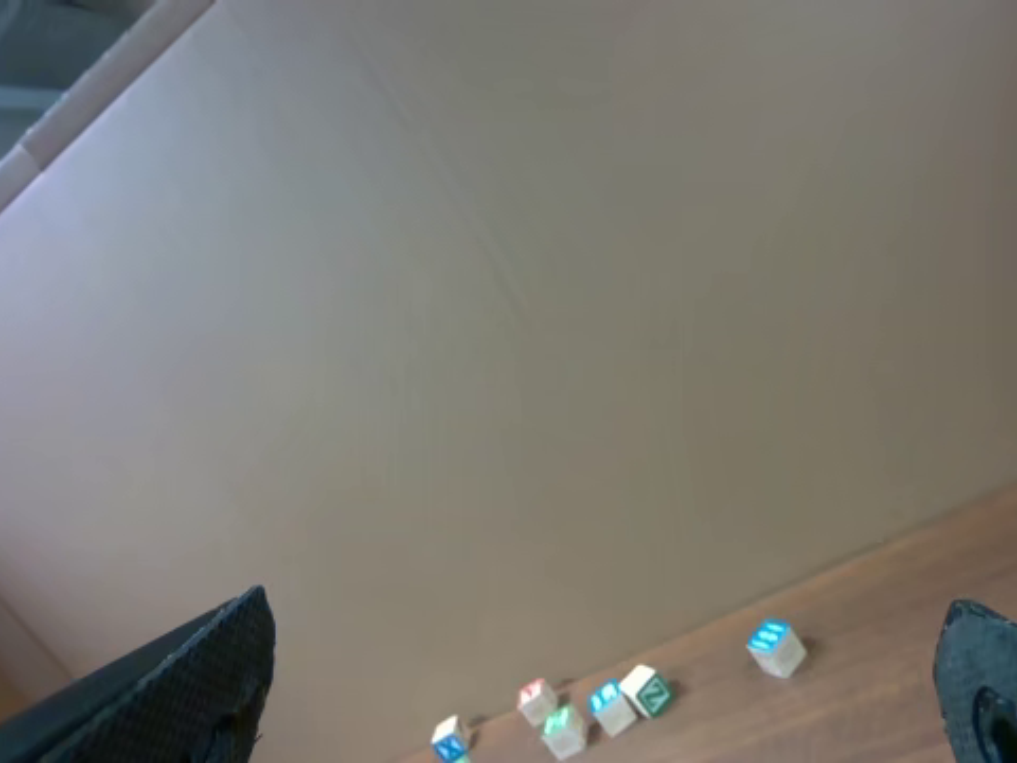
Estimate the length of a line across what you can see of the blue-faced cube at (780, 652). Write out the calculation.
Physical span ≈ 4.0 cm
Edges: (758, 630), (795, 667)
Apparent span = sqrt((795 - 758)^2 + (667 - 630)^2) = 52 px
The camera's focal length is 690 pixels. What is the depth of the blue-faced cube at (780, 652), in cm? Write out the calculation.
Depth = focal length * physical span / apparent span = 690 * 4.0 / 52 = 53.1 cm
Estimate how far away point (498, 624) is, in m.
0.750
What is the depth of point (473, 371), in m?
0.667
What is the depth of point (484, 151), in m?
0.608
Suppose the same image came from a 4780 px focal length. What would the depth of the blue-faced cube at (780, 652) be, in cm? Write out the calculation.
Depth = focal length * physical span / apparent span = 4780 * 4.0 / 52 = 367.7 cm
